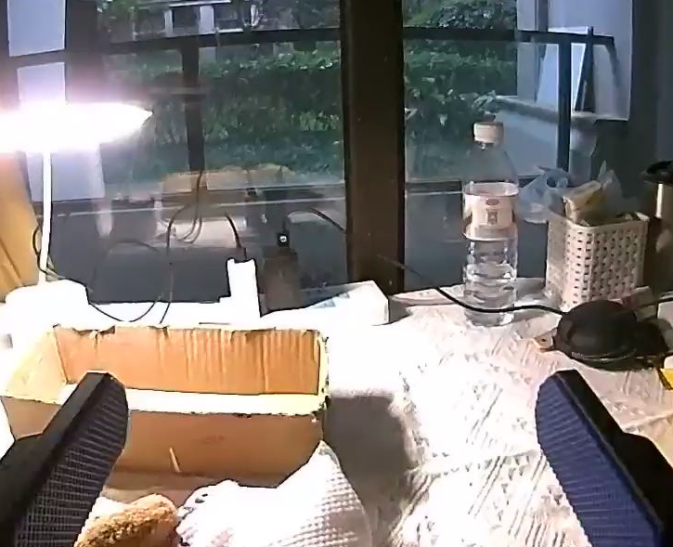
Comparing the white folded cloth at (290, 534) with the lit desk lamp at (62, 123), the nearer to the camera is the white folded cloth.
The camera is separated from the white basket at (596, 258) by 59 centimetres.
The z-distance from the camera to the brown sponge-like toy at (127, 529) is 29 centimetres.
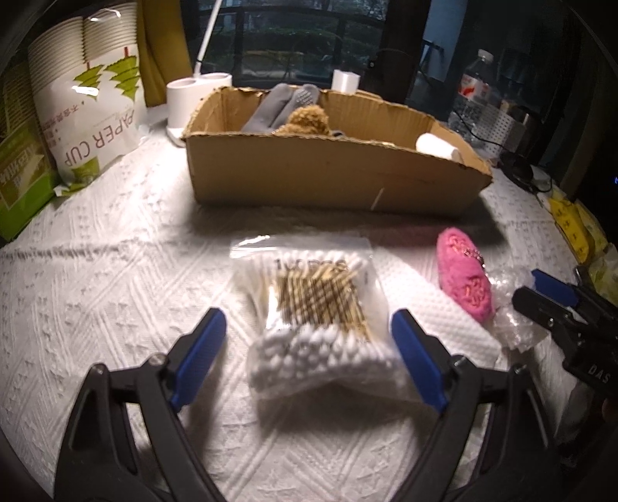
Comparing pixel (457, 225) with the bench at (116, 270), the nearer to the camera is the bench at (116, 270).
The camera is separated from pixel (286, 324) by 9 centimetres.
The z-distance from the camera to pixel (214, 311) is 11 centimetres.
